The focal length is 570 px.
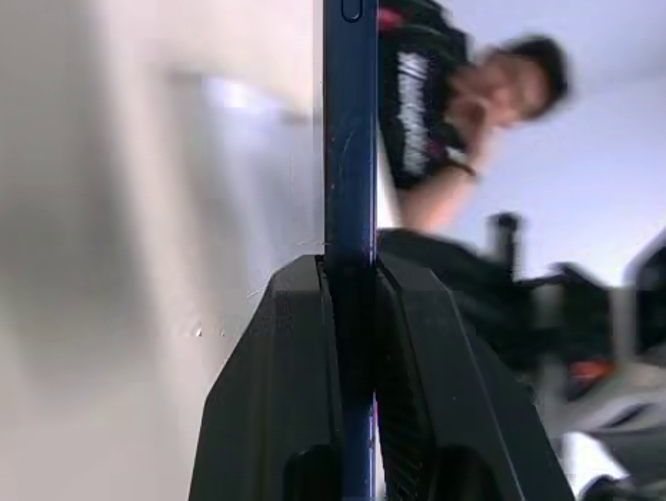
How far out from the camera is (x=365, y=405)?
88 mm

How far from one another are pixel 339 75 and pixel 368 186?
1.7 centimetres

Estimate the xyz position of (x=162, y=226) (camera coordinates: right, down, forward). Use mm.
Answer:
(-64, -9, 205)

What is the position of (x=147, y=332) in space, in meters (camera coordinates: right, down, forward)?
(-0.062, 0.028, 0.187)

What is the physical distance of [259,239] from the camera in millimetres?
283

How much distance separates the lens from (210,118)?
0.257 metres

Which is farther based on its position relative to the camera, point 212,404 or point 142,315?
point 142,315

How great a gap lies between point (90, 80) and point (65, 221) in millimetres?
53

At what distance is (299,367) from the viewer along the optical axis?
0.066m

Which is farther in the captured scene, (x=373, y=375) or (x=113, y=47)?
(x=113, y=47)

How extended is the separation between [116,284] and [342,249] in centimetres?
11.4

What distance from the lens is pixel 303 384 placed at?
0.209ft

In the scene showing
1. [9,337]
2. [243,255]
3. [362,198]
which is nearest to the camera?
[362,198]

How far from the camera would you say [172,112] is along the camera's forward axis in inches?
8.88

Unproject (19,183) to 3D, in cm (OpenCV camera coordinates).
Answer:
(-8.5, -1.8, 14.5)

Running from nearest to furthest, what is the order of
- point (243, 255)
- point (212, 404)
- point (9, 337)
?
point (212, 404) → point (9, 337) → point (243, 255)

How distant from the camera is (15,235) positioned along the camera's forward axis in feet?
0.462

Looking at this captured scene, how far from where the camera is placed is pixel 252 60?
0.317 m

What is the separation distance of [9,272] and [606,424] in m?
0.238

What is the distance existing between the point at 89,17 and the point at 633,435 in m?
0.286

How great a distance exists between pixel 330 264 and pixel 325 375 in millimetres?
26

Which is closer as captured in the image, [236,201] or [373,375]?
[373,375]

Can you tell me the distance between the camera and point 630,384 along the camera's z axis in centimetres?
22.9
